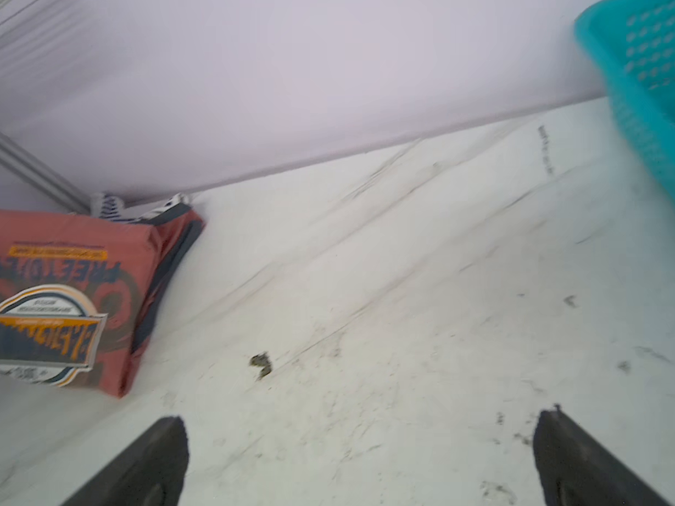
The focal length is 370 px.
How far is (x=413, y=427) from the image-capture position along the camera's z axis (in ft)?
1.026

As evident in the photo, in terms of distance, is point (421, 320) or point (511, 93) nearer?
point (421, 320)

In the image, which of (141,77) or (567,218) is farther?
(141,77)

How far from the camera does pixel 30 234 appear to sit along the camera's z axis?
1.739 feet

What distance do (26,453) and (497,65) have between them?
734 millimetres

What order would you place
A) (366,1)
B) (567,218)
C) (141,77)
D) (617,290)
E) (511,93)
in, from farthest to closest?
(141,77) > (511,93) > (366,1) > (567,218) > (617,290)

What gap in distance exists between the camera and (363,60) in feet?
1.447

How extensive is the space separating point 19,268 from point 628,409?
2.271 feet

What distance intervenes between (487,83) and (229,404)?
1.495 ft

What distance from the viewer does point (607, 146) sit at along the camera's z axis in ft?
1.174

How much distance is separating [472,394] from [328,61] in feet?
1.254

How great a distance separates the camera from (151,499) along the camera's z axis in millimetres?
89

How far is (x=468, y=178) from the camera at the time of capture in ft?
1.357

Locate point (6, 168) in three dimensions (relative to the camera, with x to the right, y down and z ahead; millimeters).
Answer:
(-600, -146, 693)

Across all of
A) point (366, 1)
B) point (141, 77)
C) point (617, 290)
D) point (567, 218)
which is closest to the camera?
point (617, 290)

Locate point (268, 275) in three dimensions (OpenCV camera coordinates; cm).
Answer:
(-8.6, 2.5, 47.5)

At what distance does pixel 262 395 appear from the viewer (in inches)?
15.38

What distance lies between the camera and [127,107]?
56.2 cm

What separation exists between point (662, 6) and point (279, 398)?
0.500 meters

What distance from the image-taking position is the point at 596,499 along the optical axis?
2.87 inches

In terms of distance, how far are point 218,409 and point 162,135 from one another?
1.342ft

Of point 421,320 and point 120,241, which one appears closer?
point 421,320

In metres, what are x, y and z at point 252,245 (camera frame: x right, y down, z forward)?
(-0.116, -0.011, 0.518)
